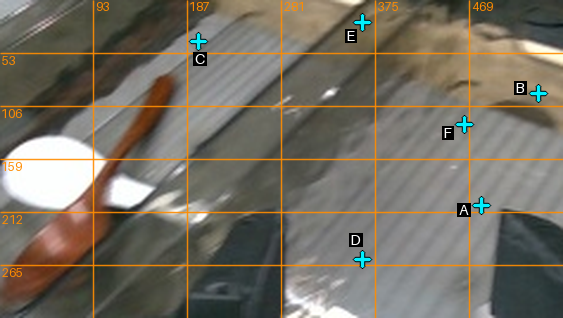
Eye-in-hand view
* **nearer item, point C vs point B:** Point B.
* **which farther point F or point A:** Point F.
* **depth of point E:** 10 inches.
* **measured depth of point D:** 10 inches.
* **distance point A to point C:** 10 inches.
